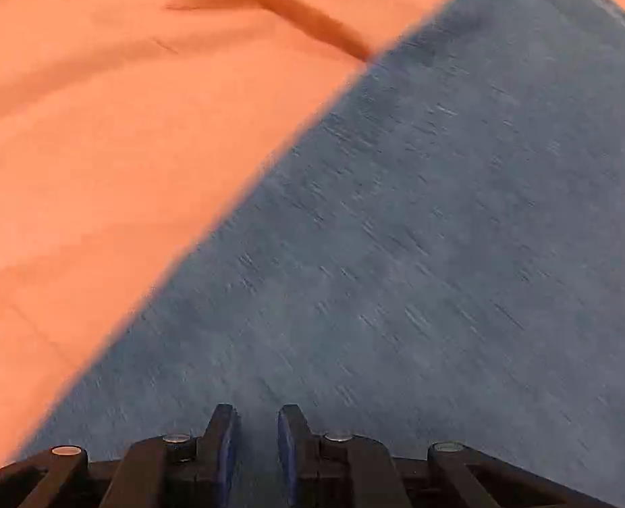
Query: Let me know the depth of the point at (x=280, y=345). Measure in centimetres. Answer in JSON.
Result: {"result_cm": 15.4}
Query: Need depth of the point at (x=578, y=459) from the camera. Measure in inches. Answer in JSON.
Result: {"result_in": 4.8}
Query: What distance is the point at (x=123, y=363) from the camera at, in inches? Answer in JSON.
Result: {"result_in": 5.9}
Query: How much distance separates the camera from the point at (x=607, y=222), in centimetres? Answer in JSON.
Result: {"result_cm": 16.2}
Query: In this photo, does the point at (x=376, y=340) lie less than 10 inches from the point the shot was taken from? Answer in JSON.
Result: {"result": true}
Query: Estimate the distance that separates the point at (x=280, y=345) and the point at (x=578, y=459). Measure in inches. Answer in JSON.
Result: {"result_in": 3.9}
